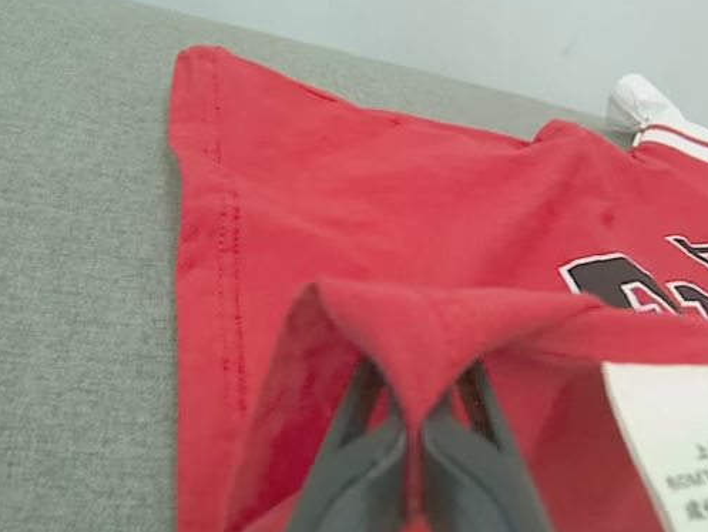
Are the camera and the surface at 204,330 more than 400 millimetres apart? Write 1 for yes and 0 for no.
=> 0
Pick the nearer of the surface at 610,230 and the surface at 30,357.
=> The surface at 30,357.
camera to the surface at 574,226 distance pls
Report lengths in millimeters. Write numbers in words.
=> Two hundred eighty-two millimetres.
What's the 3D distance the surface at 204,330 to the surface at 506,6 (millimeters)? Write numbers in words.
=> Four hundred sixty-nine millimetres.
